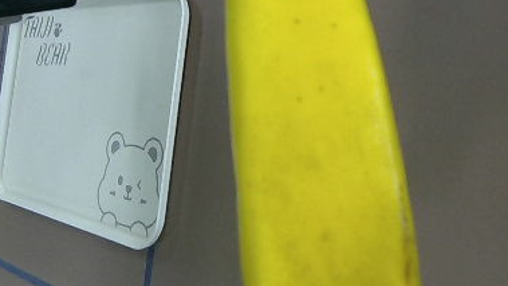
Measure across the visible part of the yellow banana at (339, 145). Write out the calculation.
Real span: about 3.3 cm
Opposite edges: (234, 154), (397, 141)
Apparent span = sqrt((397 - 234)^2 + (154 - 141)^2) = 164 px
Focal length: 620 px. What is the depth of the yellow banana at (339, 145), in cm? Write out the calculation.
Depth = focal length * real span / apparent span = 620 * 3.3 / 164 = 12.5 cm
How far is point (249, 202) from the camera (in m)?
0.122
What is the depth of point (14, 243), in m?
0.807
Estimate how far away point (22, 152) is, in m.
0.818
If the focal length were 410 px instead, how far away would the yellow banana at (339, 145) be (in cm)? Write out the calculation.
Depth = focal length * real span / apparent span = 410 * 3.3 / 164 = 8.2 cm
